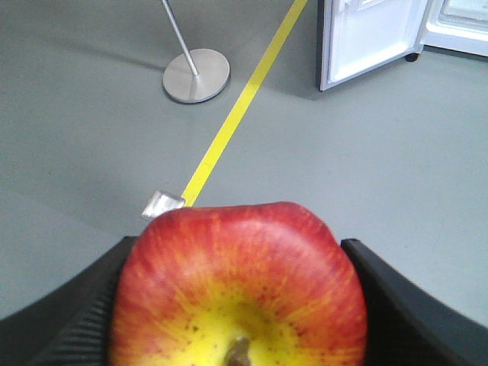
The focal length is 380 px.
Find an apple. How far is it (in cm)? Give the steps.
Location: (253, 285)
Endpoints: (118, 284), (359, 284)
Size in the image = 359 - 118 = 241 px
True size ≈ 6.2 cm
Depth = focal length * true size / size in the image = 380 * 6.2 / 241 = 9.8 cm
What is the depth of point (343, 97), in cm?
138.9
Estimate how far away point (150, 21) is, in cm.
179.9
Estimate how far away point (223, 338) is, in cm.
9.7
